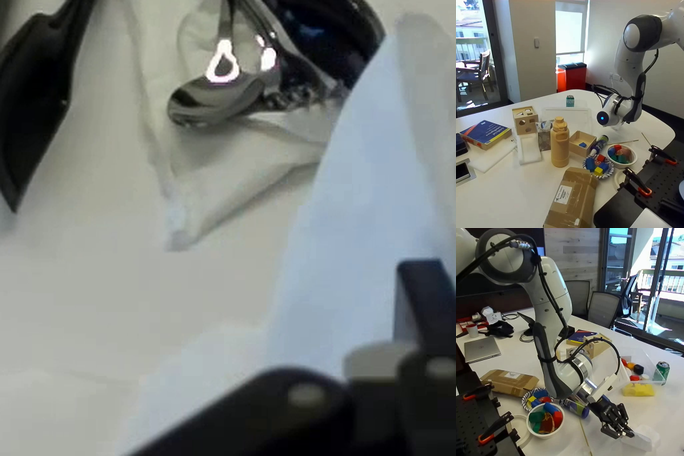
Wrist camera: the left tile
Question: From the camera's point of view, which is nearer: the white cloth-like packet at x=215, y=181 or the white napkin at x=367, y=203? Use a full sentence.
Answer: Between the white cloth-like packet at x=215, y=181 and the white napkin at x=367, y=203, the one closer to the camera is the white napkin.

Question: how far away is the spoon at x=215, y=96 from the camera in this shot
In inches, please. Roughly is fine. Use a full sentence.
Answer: The camera sees the spoon at x=215, y=96 at a depth of 15 in.

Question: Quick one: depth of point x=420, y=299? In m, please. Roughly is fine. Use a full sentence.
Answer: Point x=420, y=299 is at a depth of 0.15 m.

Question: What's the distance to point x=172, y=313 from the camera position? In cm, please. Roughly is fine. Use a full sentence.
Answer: Point x=172, y=313 has a depth from the camera of 31 cm.

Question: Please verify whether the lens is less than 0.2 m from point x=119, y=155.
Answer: No

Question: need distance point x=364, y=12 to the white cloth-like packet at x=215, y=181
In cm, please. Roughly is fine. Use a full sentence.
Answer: The white cloth-like packet at x=215, y=181 lies at a distance from point x=364, y=12 of about 8 cm.

